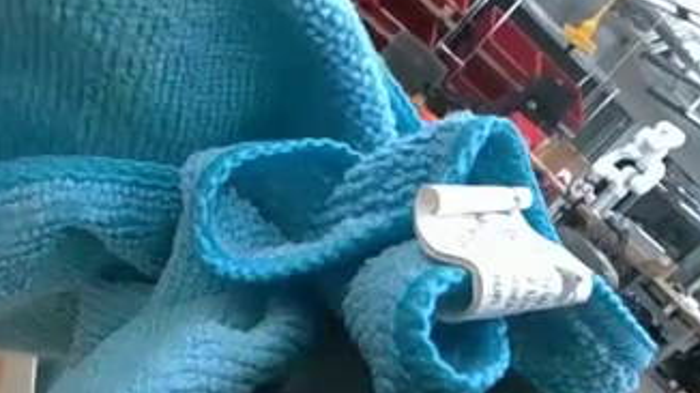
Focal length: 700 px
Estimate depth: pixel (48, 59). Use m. about 0.108 m
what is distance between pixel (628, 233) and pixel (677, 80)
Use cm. about 195.9 cm
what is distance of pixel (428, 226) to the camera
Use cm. about 8.6 cm
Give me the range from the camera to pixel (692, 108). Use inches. about 203.2 in
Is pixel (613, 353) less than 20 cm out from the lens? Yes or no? yes
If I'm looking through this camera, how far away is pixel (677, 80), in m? about 5.123 m
